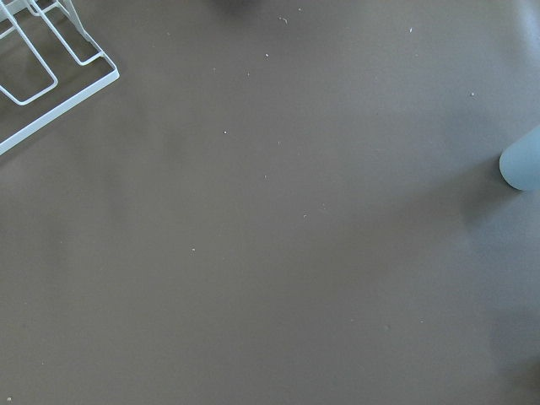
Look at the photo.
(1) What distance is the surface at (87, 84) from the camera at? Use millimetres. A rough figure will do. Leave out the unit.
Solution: 418
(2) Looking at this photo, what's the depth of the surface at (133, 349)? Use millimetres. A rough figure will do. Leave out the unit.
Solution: 366
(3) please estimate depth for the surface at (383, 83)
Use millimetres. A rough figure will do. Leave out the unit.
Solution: 479
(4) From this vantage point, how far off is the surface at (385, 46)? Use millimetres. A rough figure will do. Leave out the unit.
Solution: 492
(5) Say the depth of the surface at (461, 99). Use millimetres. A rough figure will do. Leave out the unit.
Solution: 492
